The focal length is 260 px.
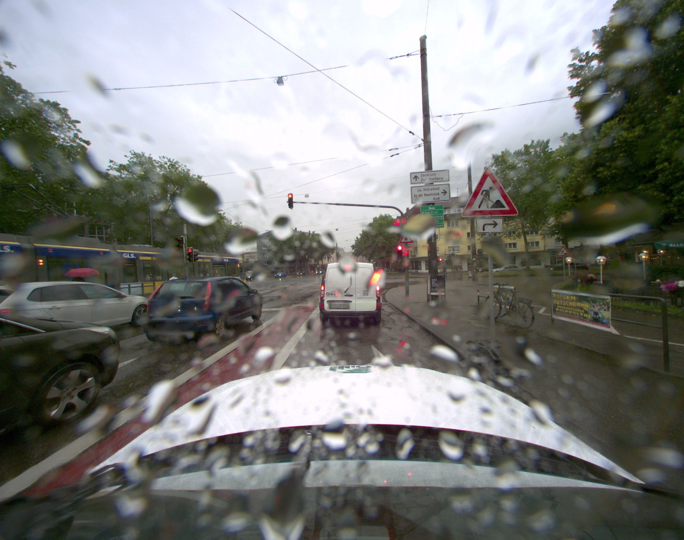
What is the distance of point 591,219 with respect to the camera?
51.4ft

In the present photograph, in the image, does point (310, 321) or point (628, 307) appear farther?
point (628, 307)

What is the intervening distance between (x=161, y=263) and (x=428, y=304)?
1565 cm

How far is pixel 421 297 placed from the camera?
14.0m

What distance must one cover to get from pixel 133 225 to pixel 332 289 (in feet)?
128

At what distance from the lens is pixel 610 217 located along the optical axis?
1497 cm

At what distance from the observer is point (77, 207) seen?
31.8m

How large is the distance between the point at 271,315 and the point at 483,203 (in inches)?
282

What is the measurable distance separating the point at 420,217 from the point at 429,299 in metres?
3.67

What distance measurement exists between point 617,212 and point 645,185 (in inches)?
118

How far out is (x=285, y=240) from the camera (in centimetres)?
7652

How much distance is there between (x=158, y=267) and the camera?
15408 millimetres

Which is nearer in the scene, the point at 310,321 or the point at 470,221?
the point at 470,221

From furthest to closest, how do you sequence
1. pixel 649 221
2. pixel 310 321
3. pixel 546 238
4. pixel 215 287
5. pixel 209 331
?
pixel 546 238 > pixel 649 221 > pixel 310 321 > pixel 215 287 > pixel 209 331

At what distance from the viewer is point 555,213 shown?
2128cm

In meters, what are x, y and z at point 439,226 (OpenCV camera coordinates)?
(4.12, -1.85, 11.41)

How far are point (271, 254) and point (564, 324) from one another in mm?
77629

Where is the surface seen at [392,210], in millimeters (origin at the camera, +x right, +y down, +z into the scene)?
(2160, -2684, 12034)

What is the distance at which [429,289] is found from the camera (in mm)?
11617

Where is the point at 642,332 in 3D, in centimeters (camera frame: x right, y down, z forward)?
(798, 170, 690)

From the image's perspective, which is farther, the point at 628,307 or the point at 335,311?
the point at 628,307

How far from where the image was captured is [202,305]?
5.60 metres

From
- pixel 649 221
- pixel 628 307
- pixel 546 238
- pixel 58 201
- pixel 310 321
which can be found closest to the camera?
pixel 310 321
